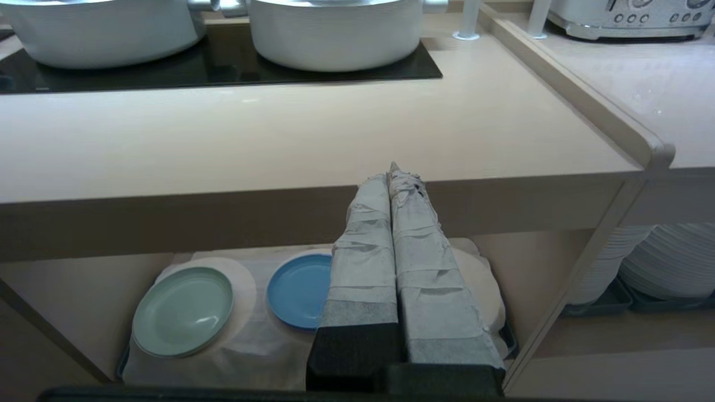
Question: From the camera, how far is the blue plate located at (298, 290)? A rough figure will do.
Answer: ~0.77 meters

Question: What's the camera depth reading for the mint-green plate located at (184, 311)? A rough figure will do.
Answer: ~0.73 meters

Question: Depth reading at point (505, 278)? A rough figure will do.
Answer: ~0.76 meters

Question: which is nearer, point (352, 52) or point (137, 367)
Answer: point (352, 52)

